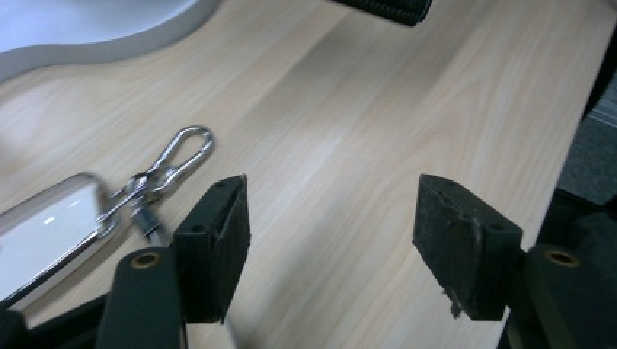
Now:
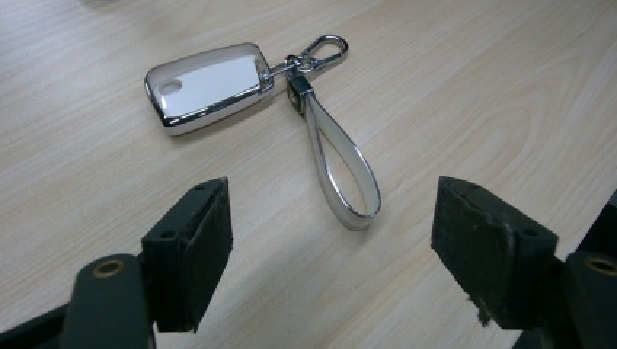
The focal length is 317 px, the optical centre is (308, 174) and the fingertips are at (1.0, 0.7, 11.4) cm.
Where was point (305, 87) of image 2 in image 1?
[150, 223]
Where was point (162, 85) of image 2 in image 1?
out of view
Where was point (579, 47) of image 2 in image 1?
[476, 69]
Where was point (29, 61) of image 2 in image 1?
out of view
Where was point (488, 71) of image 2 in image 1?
[380, 126]
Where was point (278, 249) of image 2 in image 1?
out of view
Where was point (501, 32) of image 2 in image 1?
[391, 71]
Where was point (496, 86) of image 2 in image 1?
[391, 143]
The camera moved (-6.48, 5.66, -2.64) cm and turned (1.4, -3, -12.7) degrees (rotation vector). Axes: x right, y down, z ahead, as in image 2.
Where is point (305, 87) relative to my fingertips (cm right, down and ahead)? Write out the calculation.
Match in image 1: (150, 223)
Lens distortion: small
Corrected for the turn = (150, 223) rotated by (-1.4, 3, 12.7) degrees = (162, 196)
Disparity in x = 162 − 305 = -143 px
Pixels from centre = 162 − 308 = -146 px
Depth = (focal length × move right − pixels from centre × move ahead) / disparity = (317 × (-6.48) − (-146) × (-2.64)) / (-143) = (-2054.16 − 385.44) / (-143) = -2439.6 / (-143) = 17.1 cm
Right of the camera = (x − centre x) × depth / focal length = (305 − 308) × 17.1 / 317 = -0.2 cm
Down from the camera = (y − centre y) × depth / focal length = (87 − 174) × 17.1 / 317 = -4.7 cm
Offset = (right, down, depth) − fingertips = (-0.2, -4.7, 17.1) − (1.0, 0.7, 11.4) = (-1.2, -5.4, 5.7) cm
Is that point where the fingertips would close? no
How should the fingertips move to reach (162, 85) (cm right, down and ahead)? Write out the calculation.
Match in image 1: out of view, so can't triangulate
Depth ≈ 16.2 cm
Right of the camera = (x − centre x) × depth / focal length = (162 − 308) × 16.2 / 317 = -7.5 cm
Down from the camera = (y − centre y) × depth / focal length = (85 − 174) × 16.2 / 317 = -4.5 cm
Offset = (right, down, depth) − fingertips = (-7.5, -4.5, 16.2) − (1.0, 0.7, 11.4) = (-8.5, -5.2, 4.8) cm
Is that point where the fingertips would close? no
